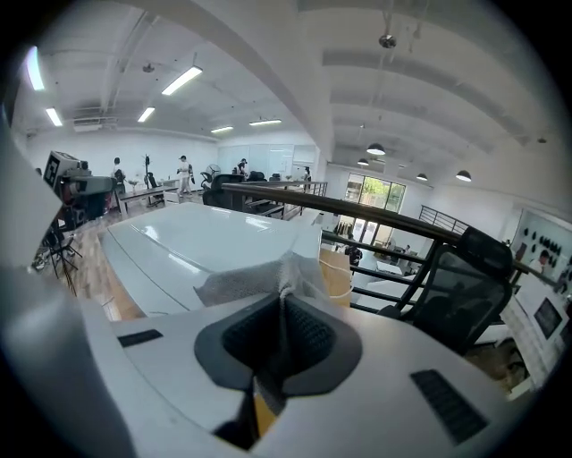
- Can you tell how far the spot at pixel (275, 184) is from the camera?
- about 1.79 m
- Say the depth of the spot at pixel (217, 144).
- about 5.38 m
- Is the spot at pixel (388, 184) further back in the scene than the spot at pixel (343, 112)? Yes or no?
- yes
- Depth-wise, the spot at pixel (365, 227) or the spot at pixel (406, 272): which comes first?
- the spot at pixel (406, 272)
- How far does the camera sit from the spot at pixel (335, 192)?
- about 6.61 m
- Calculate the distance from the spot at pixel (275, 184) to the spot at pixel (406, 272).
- about 6.95 m
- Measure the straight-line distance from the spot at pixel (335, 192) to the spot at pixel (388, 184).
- about 2.57 m
